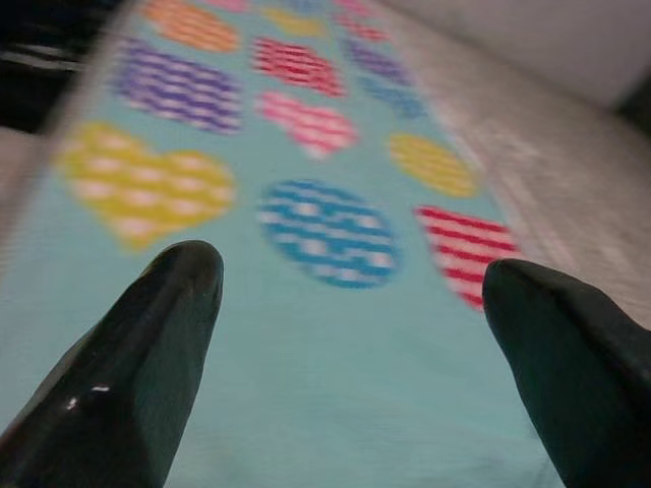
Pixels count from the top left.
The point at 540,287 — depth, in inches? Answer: 3.1 inches or so.
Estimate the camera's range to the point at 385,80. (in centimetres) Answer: Depth: 72.2 centimetres.
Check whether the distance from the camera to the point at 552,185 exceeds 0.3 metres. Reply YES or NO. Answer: YES
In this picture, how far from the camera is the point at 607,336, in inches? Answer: The depth is 2.6 inches.
